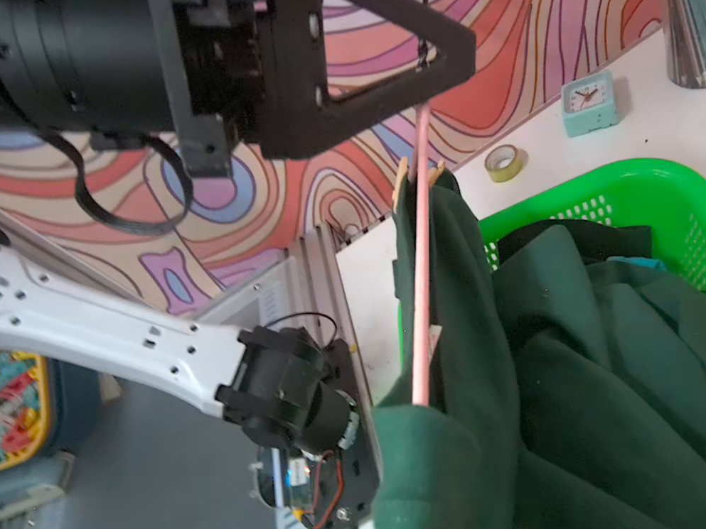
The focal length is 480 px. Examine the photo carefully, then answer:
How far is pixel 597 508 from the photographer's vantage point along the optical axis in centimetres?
19.8

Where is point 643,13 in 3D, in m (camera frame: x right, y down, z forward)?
(0.401, -0.325, 0.608)

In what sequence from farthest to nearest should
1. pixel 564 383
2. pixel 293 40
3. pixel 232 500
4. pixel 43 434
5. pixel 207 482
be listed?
1. pixel 43 434
2. pixel 207 482
3. pixel 232 500
4. pixel 564 383
5. pixel 293 40

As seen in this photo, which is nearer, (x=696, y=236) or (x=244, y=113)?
(x=244, y=113)

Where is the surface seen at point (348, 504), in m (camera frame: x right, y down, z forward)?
(-0.002, 0.212, 0.451)

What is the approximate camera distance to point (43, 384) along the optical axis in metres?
0.670

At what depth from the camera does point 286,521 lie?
0.490m

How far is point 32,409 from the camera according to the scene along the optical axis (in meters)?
0.706

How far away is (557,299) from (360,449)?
27.1 cm

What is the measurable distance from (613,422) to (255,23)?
23.8cm

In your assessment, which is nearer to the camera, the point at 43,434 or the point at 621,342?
the point at 621,342

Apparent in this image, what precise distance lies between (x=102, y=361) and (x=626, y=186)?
438 millimetres

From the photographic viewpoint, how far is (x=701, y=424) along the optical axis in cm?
22.3

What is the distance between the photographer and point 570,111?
0.534 meters

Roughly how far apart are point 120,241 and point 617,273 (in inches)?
24.07

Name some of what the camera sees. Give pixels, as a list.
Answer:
- pale peg (399, 186)

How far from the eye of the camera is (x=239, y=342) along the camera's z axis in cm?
42.5

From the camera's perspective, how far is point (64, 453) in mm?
739
